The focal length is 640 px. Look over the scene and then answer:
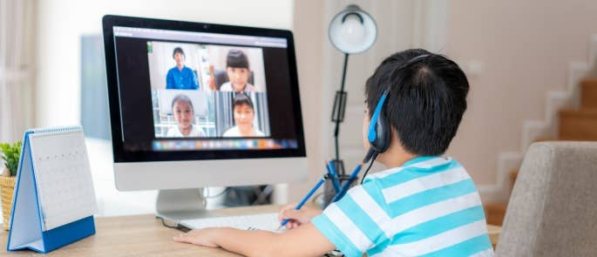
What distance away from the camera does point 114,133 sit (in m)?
1.38

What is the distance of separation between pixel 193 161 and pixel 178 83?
18 cm

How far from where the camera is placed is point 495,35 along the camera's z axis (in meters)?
3.57

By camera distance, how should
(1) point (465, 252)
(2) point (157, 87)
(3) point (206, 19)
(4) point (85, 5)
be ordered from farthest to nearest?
1. (4) point (85, 5)
2. (3) point (206, 19)
3. (2) point (157, 87)
4. (1) point (465, 252)

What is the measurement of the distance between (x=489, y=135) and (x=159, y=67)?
2.56 m

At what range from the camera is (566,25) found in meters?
3.87

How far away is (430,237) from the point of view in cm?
106

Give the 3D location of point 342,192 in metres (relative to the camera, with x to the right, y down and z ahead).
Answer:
(0.11, 0.15, 1.54)

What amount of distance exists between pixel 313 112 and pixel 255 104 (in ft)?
3.72

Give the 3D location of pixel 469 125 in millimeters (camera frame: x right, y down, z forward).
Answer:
(940, -19, 3510)

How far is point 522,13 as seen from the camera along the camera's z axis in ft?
12.0

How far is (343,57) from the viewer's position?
2.85m

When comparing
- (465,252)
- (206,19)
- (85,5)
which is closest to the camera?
(465,252)

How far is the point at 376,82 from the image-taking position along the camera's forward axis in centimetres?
117

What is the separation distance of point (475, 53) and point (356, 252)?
267 cm

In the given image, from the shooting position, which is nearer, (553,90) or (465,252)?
(465,252)

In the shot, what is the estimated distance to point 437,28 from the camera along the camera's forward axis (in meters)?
3.30

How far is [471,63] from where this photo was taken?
11.4 ft

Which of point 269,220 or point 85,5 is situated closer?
point 269,220

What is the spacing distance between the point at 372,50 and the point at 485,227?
197 centimetres

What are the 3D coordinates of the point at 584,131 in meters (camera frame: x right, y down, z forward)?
(1.64, 0.02, 3.67)

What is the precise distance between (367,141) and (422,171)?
0.14 meters

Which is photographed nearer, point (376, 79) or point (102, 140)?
point (376, 79)
